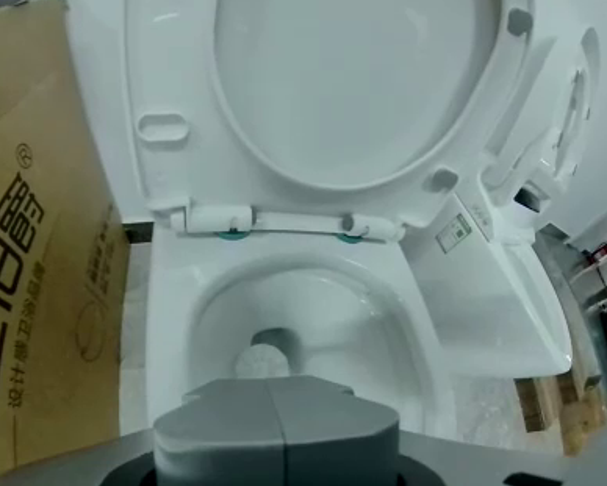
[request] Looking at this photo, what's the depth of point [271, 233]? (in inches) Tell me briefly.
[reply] 11.7 inches or so.
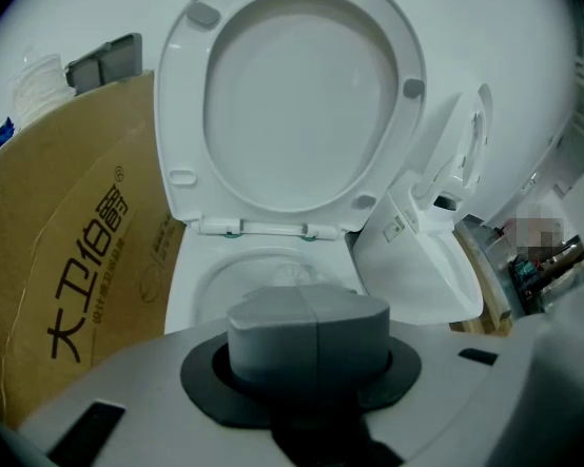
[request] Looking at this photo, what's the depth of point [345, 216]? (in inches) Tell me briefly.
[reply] 11.9 inches or so.
